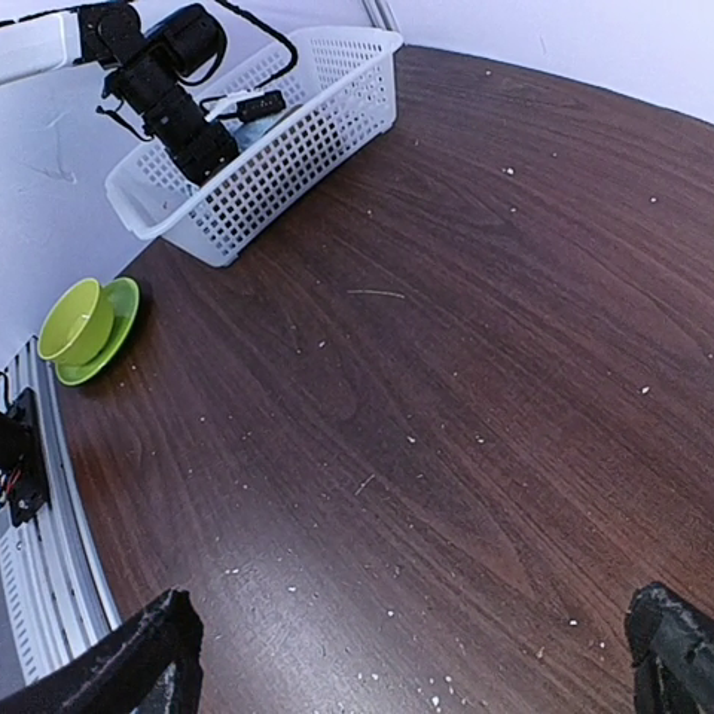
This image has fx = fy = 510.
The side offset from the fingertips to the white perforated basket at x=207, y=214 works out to 19.3 centimetres to the left.
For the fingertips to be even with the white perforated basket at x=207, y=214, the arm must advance 39.6 centimetres.
